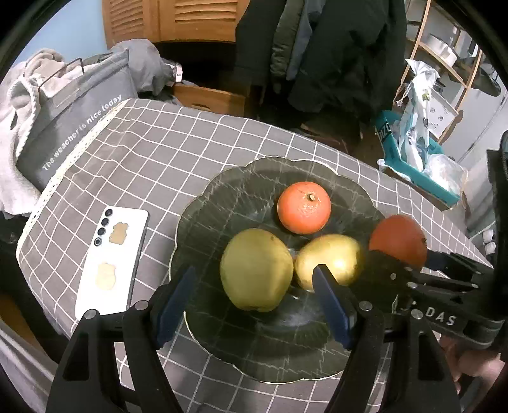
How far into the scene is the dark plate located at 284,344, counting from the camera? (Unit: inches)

Around 7 in.

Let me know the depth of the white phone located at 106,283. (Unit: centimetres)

Estimated at 17 cm.

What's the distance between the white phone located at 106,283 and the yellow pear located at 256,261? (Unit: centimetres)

Estimated: 17 cm.

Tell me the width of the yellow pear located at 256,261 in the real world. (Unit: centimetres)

Looks like 7 cm.

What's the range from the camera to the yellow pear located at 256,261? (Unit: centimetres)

It's 16 cm away.

